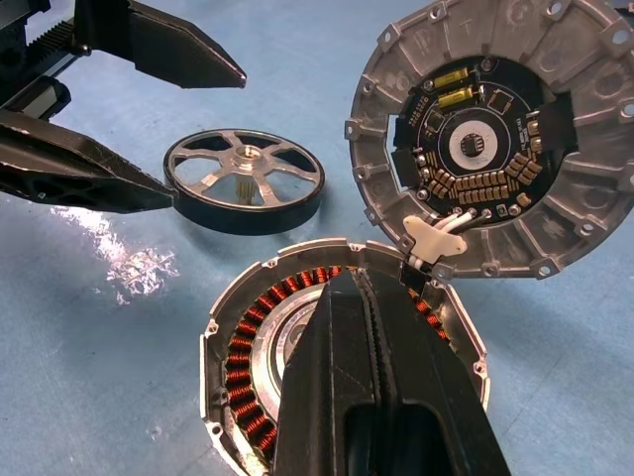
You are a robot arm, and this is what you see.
Work out how far the spot at x=237, y=201 is from the camera's viewpoint.
Answer:
About 212 millimeters
Need the farther of the spot at x=124, y=348 and the spot at x=577, y=102 from the camera.
Answer:
The spot at x=124, y=348
camera to the spot at x=378, y=407 distance pls
Answer:
About 61 millimeters
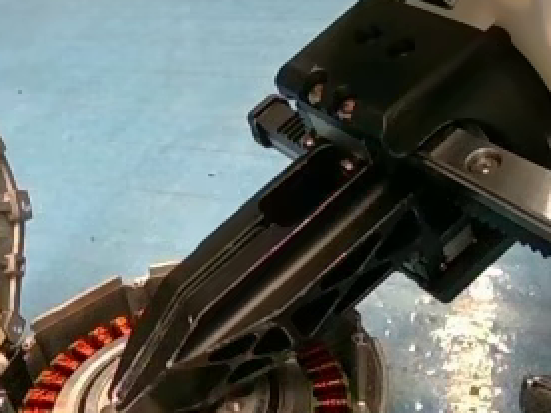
Work out how far the spot at x=175, y=159 is from the camera's viewpoint.
Answer:
About 336 millimeters
Need the farther of the spot at x=217, y=191 and the spot at x=527, y=105 from the camera.
Answer:
The spot at x=217, y=191
camera to the spot at x=27, y=83 distance pls
Answer:
About 419 millimeters
